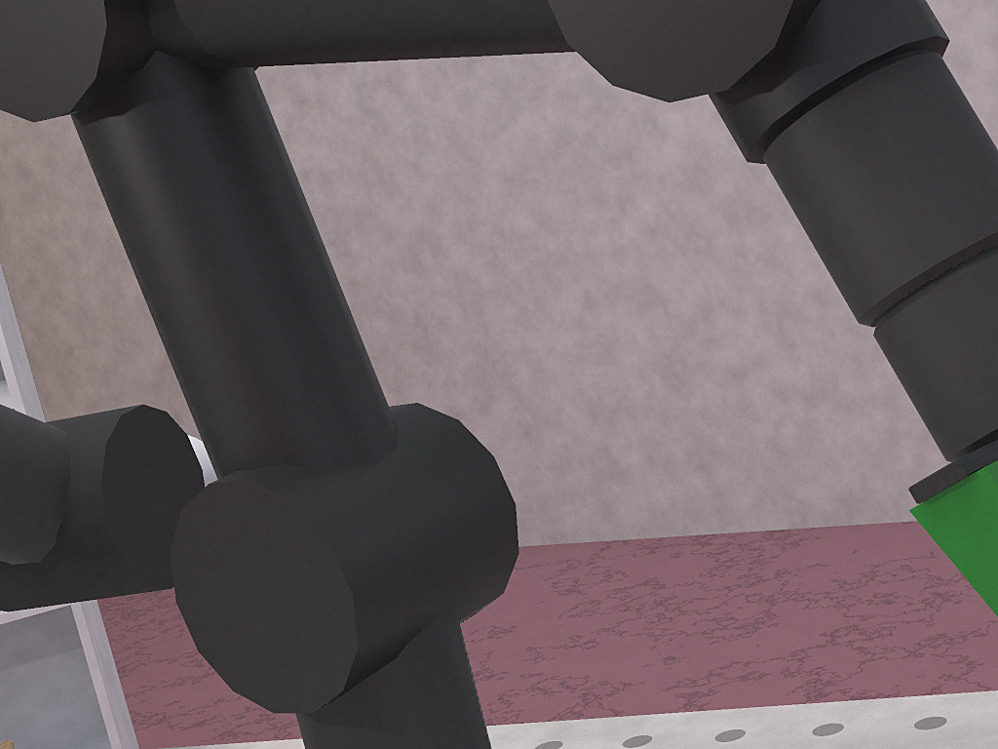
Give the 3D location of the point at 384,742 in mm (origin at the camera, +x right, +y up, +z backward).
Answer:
(-47, -150, -814)

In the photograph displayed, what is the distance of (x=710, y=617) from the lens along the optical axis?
3610 millimetres

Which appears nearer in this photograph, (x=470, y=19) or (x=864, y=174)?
(x=864, y=174)

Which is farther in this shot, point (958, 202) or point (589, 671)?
point (589, 671)

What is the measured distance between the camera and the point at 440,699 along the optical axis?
82.1 cm

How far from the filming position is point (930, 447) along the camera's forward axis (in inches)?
151.14

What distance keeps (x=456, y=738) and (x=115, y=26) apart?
1.044 ft

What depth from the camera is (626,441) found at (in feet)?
13.876

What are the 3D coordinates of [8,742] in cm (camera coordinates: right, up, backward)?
(-53.2, -39.9, -216.3)

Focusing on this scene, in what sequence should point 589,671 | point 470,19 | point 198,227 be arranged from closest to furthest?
point 470,19, point 198,227, point 589,671

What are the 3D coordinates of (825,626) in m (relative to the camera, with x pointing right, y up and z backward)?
(0.558, -0.430, -3.403)

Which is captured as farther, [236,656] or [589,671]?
[589,671]

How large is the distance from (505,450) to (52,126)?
1.460m

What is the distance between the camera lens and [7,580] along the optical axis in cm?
114.6

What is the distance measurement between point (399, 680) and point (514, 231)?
346.1 centimetres

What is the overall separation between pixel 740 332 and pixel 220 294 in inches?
128.45

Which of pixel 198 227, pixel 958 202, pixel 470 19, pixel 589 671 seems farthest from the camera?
pixel 589 671

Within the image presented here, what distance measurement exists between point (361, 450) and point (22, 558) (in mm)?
388

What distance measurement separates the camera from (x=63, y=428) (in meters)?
1.147

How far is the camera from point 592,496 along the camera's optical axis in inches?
170.00

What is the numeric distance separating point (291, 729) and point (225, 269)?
112.50 inches

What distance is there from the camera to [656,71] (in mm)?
655

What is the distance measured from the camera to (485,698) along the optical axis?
3468mm
